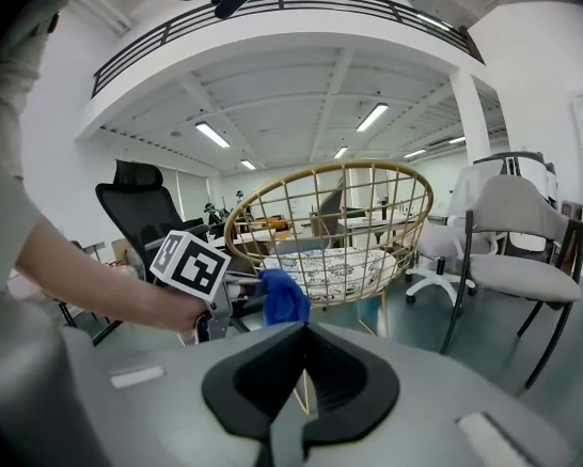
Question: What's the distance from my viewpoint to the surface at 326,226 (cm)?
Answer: 81.2

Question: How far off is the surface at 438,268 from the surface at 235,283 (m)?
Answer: 1.236

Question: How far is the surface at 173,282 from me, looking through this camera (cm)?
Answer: 15.5

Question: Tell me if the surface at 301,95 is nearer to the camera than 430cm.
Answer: yes

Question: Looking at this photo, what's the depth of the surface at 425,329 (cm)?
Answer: 59.4

